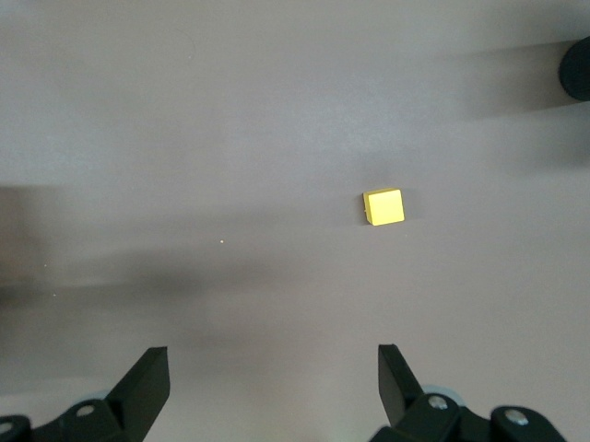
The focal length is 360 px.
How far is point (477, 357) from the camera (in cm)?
64.0
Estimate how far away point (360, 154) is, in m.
0.585
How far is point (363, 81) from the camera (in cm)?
56.6
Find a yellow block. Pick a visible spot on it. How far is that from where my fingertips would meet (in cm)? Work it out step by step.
Where the fingertips would meet: pixel (273, 352), depth: about 16.4 cm
Yellow block: pixel (383, 206), depth: about 54.9 cm
Forward = object depth - fingertip depth = 54.9 - 16.4 = 38.5 cm
Right of the fingertips: about 14.4 cm
Down from the fingertips: about -8.4 cm
Straight-line distance = sqrt(forward^2 + right^2 + down^2) = sqrt(38.5^2 + 14.4^2 + (-8.4)^2) = 42.0 cm
